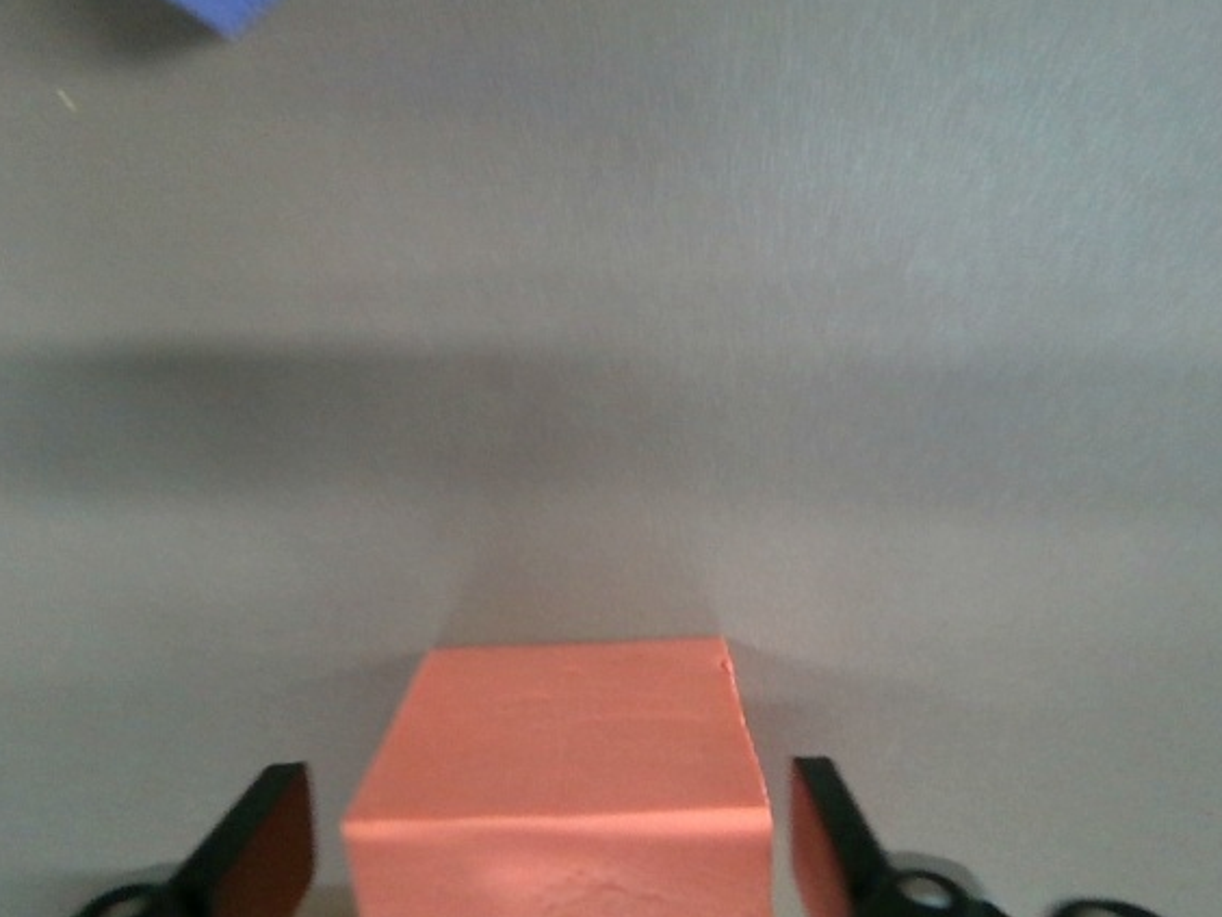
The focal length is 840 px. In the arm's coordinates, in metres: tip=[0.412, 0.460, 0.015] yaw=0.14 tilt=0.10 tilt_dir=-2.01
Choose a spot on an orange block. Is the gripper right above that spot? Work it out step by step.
Orange block: pixel (560, 816)
Going straight down, the gripper lands at: (552, 776)
Error right in the picture ≈ 0.007 m
Error up in the picture ≈ 0.020 m, after correcting for the viewing angle (in raw pixels, the point is below the landing spot)
Picture right, in the arm's axes = (cos(yaw), sin(yaw)) = (cos(0.14), sin(0.14)) = (0.990, 0.140)
Picture up, in the arm's axes = (-sin(yaw), cos(yaw)) = (-0.140, 0.990)
Move = error right × picture right + error up × picture up = 0.007 × (0.990, 0.140) + 0.020 × (-0.140, 0.990) = (0.004, 0.021) m
Goal = tip + move = (0.412, 0.460) + (0.004, 0.021) = (0.416, 0.481) m
Length of the move = √(0.004² + 0.021²) = 0.021 m
Lined up (within 0.02 m)? 0.021 ≥ 0.02, so no
